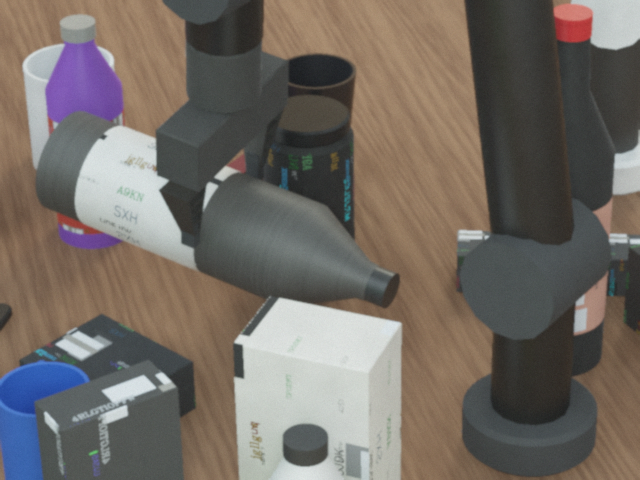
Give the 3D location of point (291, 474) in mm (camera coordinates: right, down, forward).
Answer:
(-19, 152, 1281)

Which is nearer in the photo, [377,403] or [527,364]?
[377,403]

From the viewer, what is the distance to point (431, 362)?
1.594 m

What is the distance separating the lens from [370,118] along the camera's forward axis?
1.963m

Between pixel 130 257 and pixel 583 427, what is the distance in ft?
1.562

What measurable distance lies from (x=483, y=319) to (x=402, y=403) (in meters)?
0.155

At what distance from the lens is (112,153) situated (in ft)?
5.262

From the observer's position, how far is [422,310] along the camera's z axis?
5.448ft

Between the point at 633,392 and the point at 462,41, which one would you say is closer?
the point at 633,392

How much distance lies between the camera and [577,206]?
1424mm

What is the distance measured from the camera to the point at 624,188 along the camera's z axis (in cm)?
181.4

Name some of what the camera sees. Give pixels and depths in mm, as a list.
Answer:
- bottle (235, 222): 1555 mm

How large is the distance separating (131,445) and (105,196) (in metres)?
0.363

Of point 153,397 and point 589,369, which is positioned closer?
point 153,397

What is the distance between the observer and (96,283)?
1706 millimetres

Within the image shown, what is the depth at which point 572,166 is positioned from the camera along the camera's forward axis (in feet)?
4.843

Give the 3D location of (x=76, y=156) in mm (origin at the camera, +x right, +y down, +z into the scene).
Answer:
(-199, -68, 1610)

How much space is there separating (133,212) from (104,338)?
109mm
